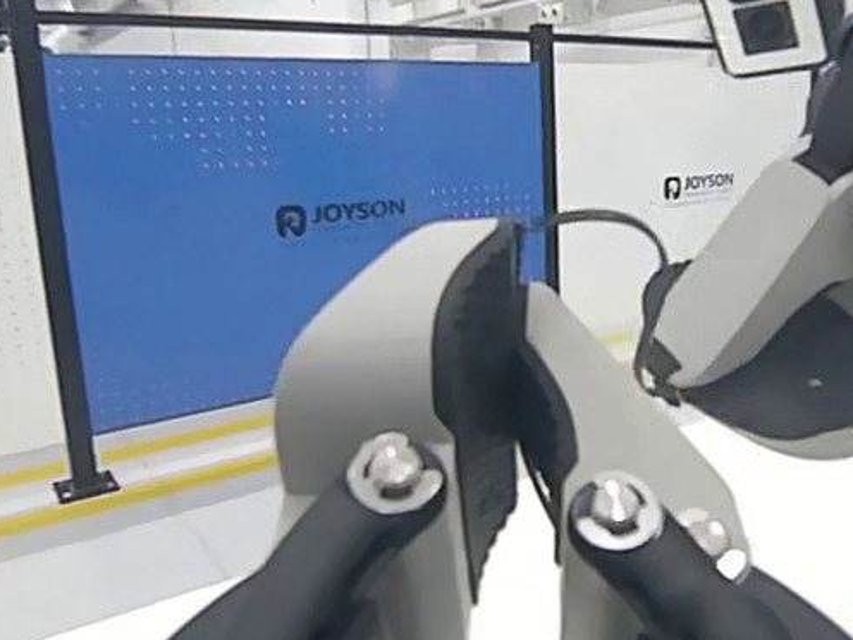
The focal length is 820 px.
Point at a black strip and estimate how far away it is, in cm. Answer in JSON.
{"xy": [23, 24], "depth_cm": 170.2}
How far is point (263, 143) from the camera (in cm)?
212.0
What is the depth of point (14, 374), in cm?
189.1
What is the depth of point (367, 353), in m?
0.10
